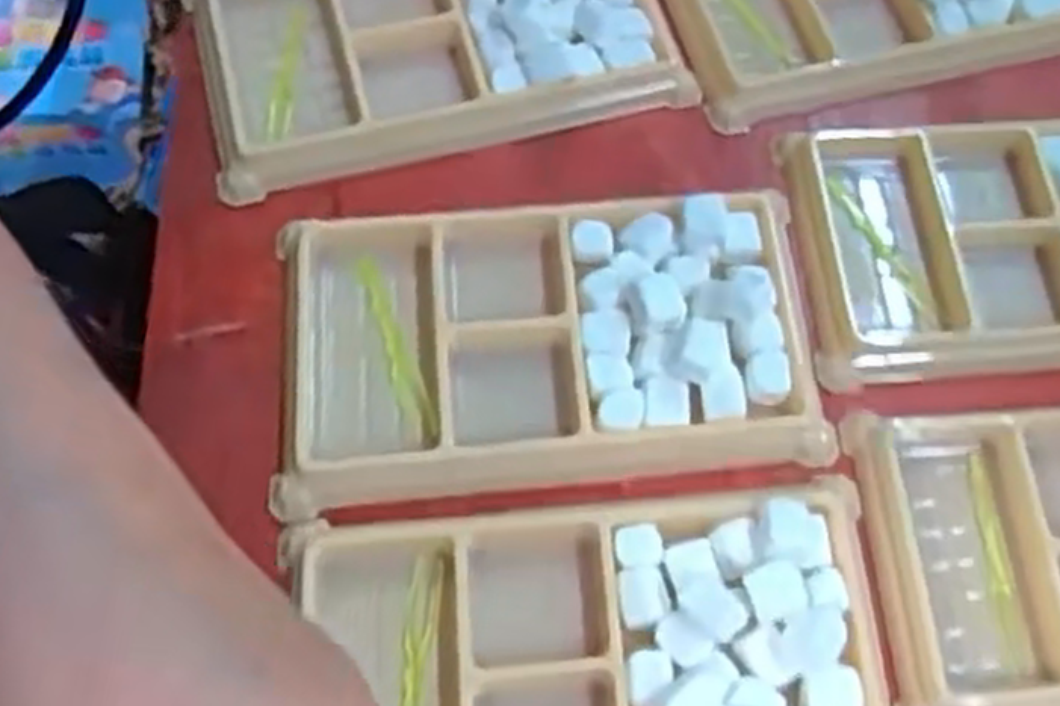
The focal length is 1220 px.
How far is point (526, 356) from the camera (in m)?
0.304
